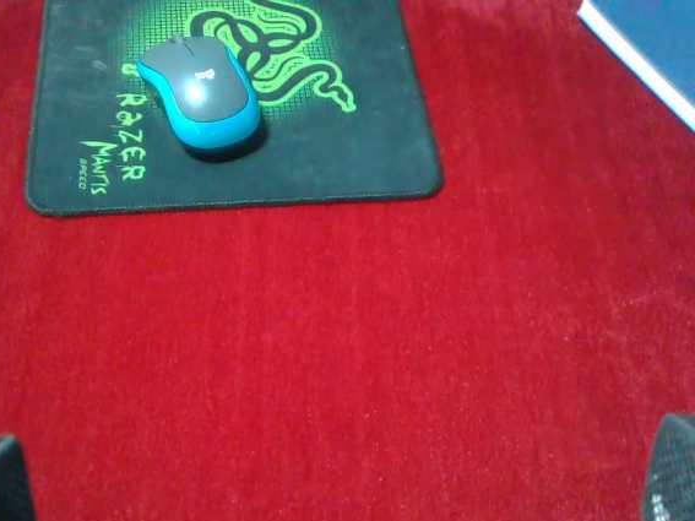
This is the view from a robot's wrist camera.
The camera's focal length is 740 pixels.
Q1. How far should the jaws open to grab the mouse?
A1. 52 millimeters.

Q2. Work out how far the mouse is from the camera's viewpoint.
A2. 430 millimeters.

